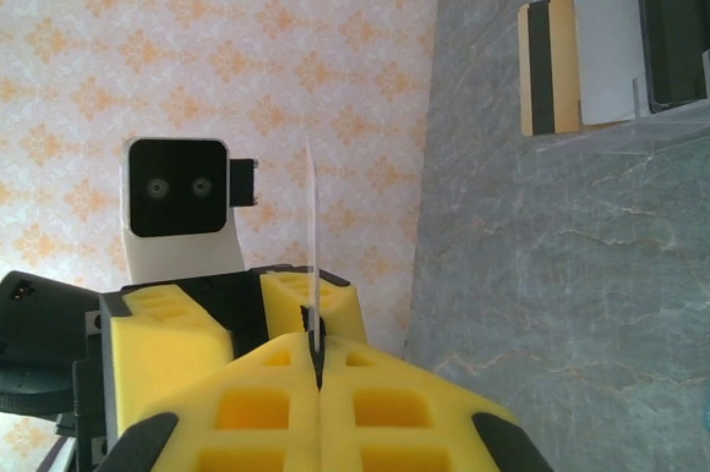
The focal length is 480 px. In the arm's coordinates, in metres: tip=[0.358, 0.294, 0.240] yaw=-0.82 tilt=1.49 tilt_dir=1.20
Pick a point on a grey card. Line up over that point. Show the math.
Grey card: pixel (606, 55)
Going straight down, the gripper lands: right of the image
Offset right in the image: about -0.038 m
Offset up in the image: about 0.182 m
Image right, in the arm's axes = (cos(yaw), sin(yaw)) = (cos(-0.82), sin(-0.82)) = (0.682, -0.731)
Image up, in the arm's axes = (-sin(yaw), cos(yaw)) = (0.731, 0.682)
Move = offset right * image right + offset up * image up = -0.038 * (0.682, -0.731) + 0.182 * (0.731, 0.682) = (0.107, 0.152) m
Goal = tip + move = (0.358, 0.294) + (0.107, 0.152) = (0.465, 0.446) m
Length of the move = sqrt(0.107^2 + 0.152^2) = 0.186 m
Lined up already (within 0.02 m)? 0.186 >= 0.02, so no
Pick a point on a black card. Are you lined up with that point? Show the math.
Black card: pixel (673, 25)
Going straight down, the gripper lands: right of the image
Offset right in the image: about -0.007 m
Offset up in the image: about 0.168 m
Image right, in the arm's axes = (cos(yaw), sin(yaw)) = (cos(-0.82), sin(-0.82)) = (0.682, -0.731)
Image up, in the arm's axes = (-sin(yaw), cos(yaw)) = (0.731, 0.682)
Move = offset right * image right + offset up * image up = -0.007 * (0.682, -0.731) + 0.168 * (0.731, 0.682) = (0.118, 0.120) m
Goal = tip + move = (0.358, 0.294) + (0.118, 0.120) = (0.476, 0.414) m
Length of the move = sqrt(0.118^2 + 0.120^2) = 0.168 m
Lined up (within 0.02 m)? 0.168 >= 0.02, so no
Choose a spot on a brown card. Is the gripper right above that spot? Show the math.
Brown card: pixel (530, 67)
Going straight down, the gripper lands: right of the image
Offset right in the image: about -0.072 m
Offset up in the image: about 0.210 m
Image right, in the arm's axes = (cos(yaw), sin(yaw)) = (cos(-0.82), sin(-0.82)) = (0.682, -0.731)
Image up, in the arm's axes = (-sin(yaw), cos(yaw)) = (0.731, 0.682)
Move = offset right * image right + offset up * image up = -0.072 * (0.682, -0.731) + 0.210 * (0.731, 0.682) = (0.104, 0.196) m
Goal = tip + move = (0.358, 0.294) + (0.104, 0.196) = (0.462, 0.490) m
Length of the move = sqrt(0.104^2 + 0.196^2) = 0.222 m
Lined up (within 0.02 m)? 0.222 >= 0.02, so no
